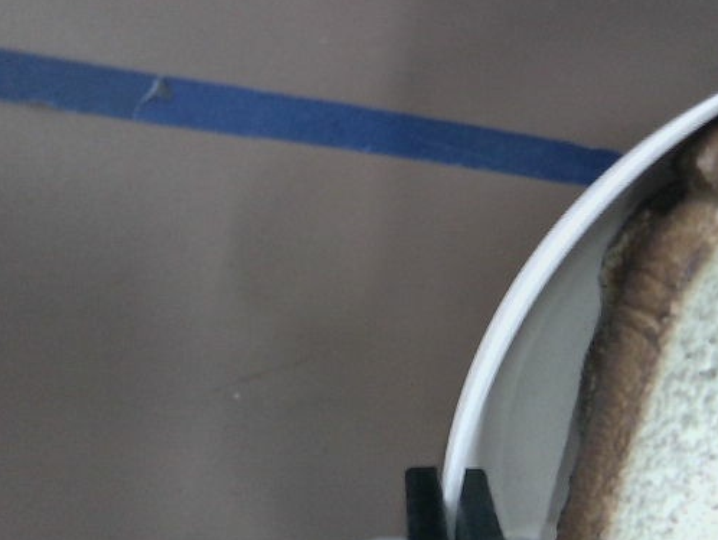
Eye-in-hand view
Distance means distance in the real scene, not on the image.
### Determine the distance from the spot at x=567, y=493 to the spot at x=100, y=260.
approximately 5.2 inches

### how far away is the spot at x=5, y=184 from the camera in this shot
approximately 6.2 inches

### What is the depth value of the spot at x=567, y=493?
approximately 6.8 inches

### Give me the direct distance from the spot at x=5, y=184 to the spot at x=254, y=55.
approximately 2.5 inches

### Compare the depth of the spot at x=395, y=341 and the spot at x=13, y=169; which is closer to the camera?
the spot at x=13, y=169

### Estimate depth: the spot at x=254, y=55.
approximately 6.3 inches

### Less than 10 inches from the camera: is that where the spot at x=232, y=136 is? True or false?
true

